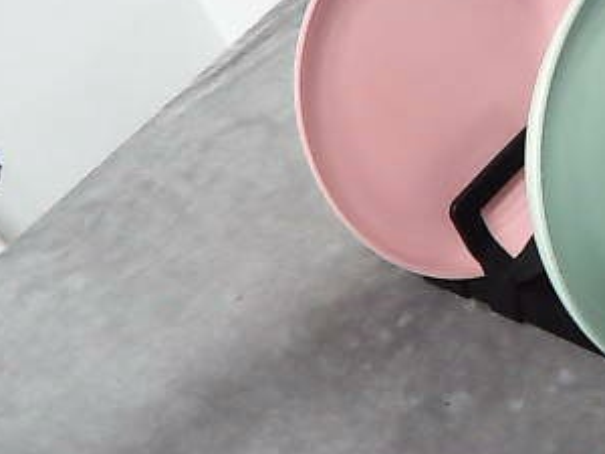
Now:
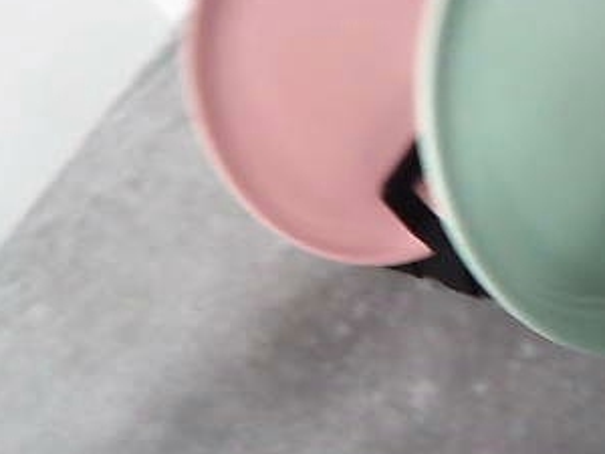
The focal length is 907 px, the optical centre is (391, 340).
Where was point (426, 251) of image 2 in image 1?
[480, 272]
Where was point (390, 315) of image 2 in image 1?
[433, 328]
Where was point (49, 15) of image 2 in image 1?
[107, 7]
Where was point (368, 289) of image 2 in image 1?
[414, 302]
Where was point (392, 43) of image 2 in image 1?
[477, 77]
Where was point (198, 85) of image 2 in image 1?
[302, 85]
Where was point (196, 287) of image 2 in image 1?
[241, 278]
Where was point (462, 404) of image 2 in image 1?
[497, 417]
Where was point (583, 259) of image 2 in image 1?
out of view
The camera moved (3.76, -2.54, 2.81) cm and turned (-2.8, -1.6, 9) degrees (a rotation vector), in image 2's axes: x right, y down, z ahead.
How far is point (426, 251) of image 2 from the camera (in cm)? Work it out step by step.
Same point in image 1: (480, 272)
Lens distortion: small
Corrected for the turn = (480, 272) rotated by (2.8, 1.6, -9) degrees = (491, 212)
Parallax in x = 491 - 426 = 65 px
Pixels from centre = 491 - 391 = 100 px
Depth = (focal length * move right - pixels from centre * move ahead) / parallax = (907 * 3.76 - 100 * 2.81) / 65 = (3410.32 - 281) / 65 = 3129.32 / 65 = 48.1 cm
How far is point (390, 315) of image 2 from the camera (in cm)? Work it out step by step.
Same point in image 1: (433, 328)
Lens distortion: small
Corrected for the turn = (433, 328) rotated by (2.8, 1.6, -9) degrees = (453, 275)
Parallax in x = 453 - 390 = 63 px
Pixels from centre = 453 - 391 = 62 px
Depth = (focal length * move right - pixels from centre * move ahead) / parallax = (907 * 3.76 - 62 * 2.81) / 63 = (3410.32 - 174.22) / 63 = 3236.1 / 63 = 51.4 cm
